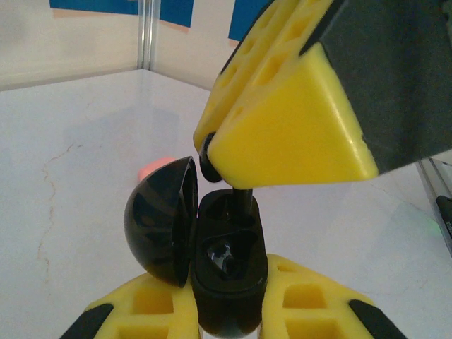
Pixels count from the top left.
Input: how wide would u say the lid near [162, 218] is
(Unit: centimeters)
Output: Approx. 2.0 centimeters.
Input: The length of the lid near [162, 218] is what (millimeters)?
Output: Approx. 30 millimeters.
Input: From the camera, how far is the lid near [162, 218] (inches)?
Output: Approx. 2.6 inches.
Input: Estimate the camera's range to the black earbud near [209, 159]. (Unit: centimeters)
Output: Approx. 7.8 centimeters.
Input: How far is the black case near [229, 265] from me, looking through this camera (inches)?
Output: Approx. 3.0 inches.
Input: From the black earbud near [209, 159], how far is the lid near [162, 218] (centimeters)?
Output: Approx. 2.2 centimeters.
